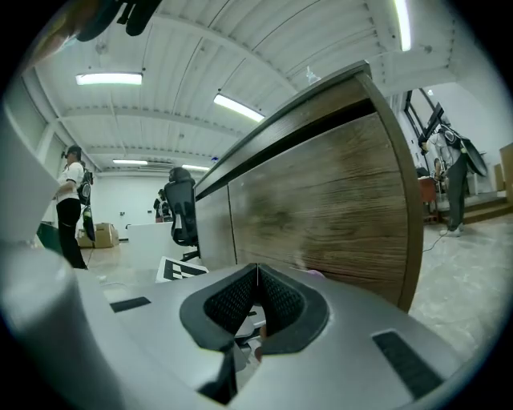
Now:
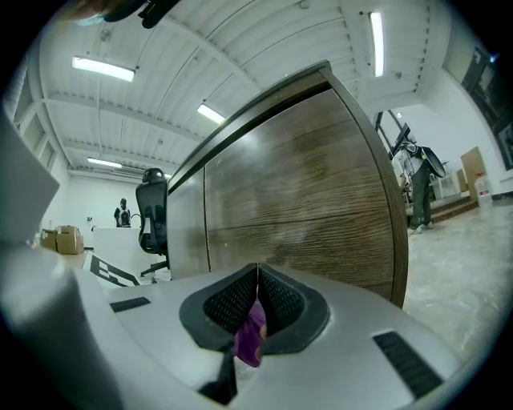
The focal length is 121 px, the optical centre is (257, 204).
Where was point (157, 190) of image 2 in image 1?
[184, 188]
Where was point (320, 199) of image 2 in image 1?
[344, 256]
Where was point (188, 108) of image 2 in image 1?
[204, 100]
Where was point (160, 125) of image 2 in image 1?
[179, 120]
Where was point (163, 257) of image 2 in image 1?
[195, 248]
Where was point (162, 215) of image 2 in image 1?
[191, 210]
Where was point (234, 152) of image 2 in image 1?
[258, 178]
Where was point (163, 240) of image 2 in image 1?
[194, 234]
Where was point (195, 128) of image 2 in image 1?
[215, 118]
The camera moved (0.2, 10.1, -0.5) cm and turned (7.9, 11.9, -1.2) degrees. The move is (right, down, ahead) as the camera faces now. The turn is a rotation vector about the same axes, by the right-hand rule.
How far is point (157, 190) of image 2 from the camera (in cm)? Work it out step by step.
Same point in image 1: (184, 188)
Lens distortion: too large to triangulate
Estimated depth ≈ 101.0 cm
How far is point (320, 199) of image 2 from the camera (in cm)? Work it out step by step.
Same point in image 1: (344, 256)
Lens distortion: too large to triangulate
Estimated depth ≈ 15.3 cm
